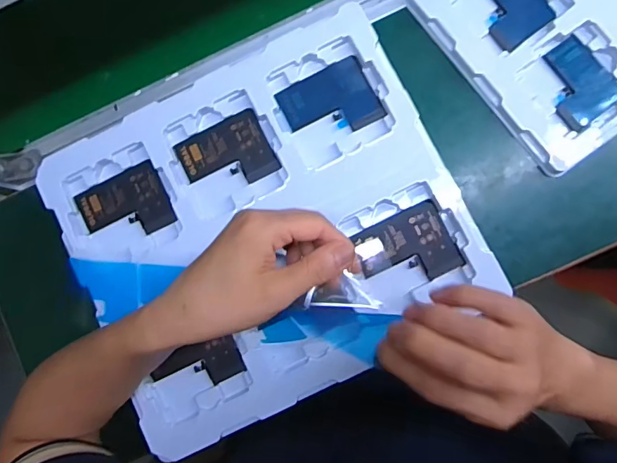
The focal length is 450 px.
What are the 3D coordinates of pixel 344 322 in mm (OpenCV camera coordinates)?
(30, 75, 367)

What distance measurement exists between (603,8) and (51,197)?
53.7 centimetres

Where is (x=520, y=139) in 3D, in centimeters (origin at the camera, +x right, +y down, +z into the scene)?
(20.1, -8.8, 42.7)

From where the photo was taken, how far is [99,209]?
386 millimetres

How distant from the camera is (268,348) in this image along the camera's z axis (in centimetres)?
37.0

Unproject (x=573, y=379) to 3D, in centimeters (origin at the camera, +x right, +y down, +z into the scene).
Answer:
(17.2, 9.6, 29.6)

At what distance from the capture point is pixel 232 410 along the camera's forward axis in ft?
1.20

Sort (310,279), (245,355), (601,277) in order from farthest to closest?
(601,277), (245,355), (310,279)

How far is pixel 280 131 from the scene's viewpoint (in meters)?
0.38

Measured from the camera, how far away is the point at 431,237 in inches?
14.58

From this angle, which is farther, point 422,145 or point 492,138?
point 492,138

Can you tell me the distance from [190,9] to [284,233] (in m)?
0.36

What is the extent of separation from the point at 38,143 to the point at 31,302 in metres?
0.18

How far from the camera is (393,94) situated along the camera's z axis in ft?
1.22

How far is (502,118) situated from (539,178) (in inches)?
2.63

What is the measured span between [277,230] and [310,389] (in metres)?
0.16

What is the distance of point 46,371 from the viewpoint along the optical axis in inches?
12.65

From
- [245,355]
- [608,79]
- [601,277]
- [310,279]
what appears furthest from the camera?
[601,277]

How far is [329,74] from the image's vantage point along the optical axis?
0.38 m

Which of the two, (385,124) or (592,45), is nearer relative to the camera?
(385,124)

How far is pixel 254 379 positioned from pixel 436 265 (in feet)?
0.58

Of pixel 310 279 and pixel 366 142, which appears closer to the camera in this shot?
pixel 310 279

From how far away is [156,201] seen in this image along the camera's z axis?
38.4cm
